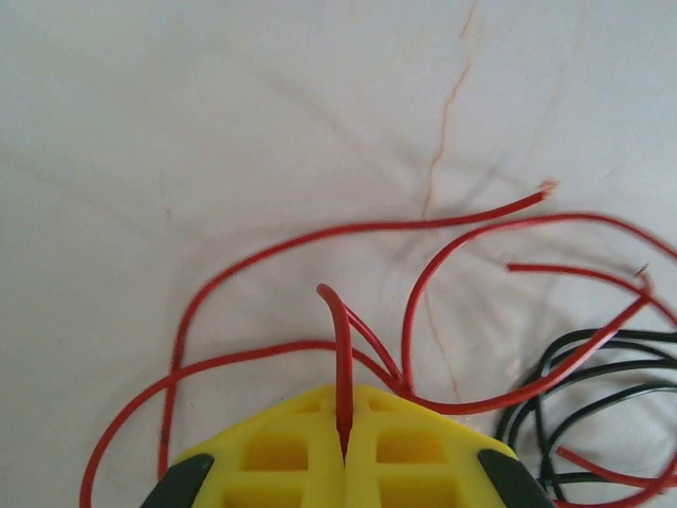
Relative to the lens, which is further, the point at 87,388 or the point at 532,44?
the point at 532,44

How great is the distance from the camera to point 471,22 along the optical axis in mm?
158

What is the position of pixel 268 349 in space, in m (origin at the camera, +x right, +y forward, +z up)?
(-0.025, 0.144, -0.033)

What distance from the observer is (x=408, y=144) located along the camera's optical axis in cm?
15.3

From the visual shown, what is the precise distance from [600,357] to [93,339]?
0.18 meters

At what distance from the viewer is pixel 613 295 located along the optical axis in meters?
0.16

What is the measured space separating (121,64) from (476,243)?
14.2cm

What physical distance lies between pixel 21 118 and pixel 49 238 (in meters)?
0.04

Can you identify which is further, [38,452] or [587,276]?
[587,276]

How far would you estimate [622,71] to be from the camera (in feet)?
0.54

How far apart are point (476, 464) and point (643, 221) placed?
14.8cm

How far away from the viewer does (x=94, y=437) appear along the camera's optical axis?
137 millimetres

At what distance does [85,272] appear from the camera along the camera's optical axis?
14.0 centimetres

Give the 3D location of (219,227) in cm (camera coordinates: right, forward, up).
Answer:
(-4.2, 14.5, 0.9)

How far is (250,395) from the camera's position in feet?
0.47

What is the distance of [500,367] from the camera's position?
152 mm

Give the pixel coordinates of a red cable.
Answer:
(341, 349)

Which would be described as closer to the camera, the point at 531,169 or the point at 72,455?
the point at 72,455
